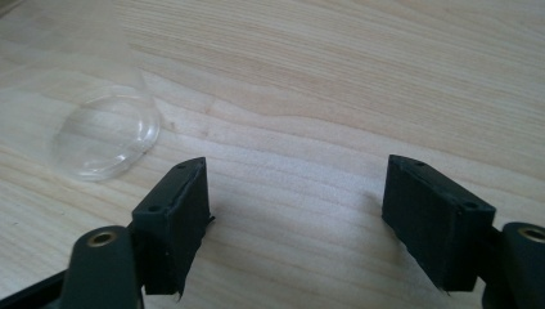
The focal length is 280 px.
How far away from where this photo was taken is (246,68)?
149 mm

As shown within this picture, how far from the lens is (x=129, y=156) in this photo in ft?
0.40

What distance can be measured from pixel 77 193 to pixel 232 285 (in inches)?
2.93

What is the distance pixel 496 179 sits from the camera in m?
0.12

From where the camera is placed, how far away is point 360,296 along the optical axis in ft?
0.31

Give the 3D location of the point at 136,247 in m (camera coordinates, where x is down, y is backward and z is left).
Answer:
(0.021, -0.061, 0.030)

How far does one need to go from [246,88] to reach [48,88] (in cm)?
10.3

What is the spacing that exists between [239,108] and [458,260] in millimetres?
104

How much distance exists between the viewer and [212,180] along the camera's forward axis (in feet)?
0.38

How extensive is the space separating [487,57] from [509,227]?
0.13 metres

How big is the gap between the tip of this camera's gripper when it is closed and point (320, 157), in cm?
1.6

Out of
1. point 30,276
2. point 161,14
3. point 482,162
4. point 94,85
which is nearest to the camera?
point 30,276

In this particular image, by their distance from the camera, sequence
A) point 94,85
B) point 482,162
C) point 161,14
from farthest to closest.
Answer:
point 161,14 → point 94,85 → point 482,162

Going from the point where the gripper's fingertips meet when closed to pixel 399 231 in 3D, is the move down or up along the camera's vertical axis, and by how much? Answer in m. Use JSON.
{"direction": "down", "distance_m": 0.017}

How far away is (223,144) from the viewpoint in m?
0.13

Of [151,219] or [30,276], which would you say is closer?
[151,219]

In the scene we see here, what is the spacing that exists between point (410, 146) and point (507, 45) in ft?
0.31

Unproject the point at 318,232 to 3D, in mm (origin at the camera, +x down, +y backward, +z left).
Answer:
(30, -106, -17)

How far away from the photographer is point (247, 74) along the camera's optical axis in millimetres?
147

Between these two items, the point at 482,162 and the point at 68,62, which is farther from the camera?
the point at 68,62

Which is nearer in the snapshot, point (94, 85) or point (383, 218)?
point (383, 218)

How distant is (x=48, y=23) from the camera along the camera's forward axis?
0.561 feet

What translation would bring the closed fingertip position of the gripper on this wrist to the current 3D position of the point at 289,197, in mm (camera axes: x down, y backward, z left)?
(11, 0, 2)

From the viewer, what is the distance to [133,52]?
0.515ft

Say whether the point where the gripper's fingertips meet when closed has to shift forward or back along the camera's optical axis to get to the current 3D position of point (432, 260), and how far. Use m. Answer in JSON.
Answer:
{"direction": "back", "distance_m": 0.043}

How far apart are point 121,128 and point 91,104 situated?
24mm

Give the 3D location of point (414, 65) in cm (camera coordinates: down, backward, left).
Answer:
(-4.8, -14.8, -7.6)
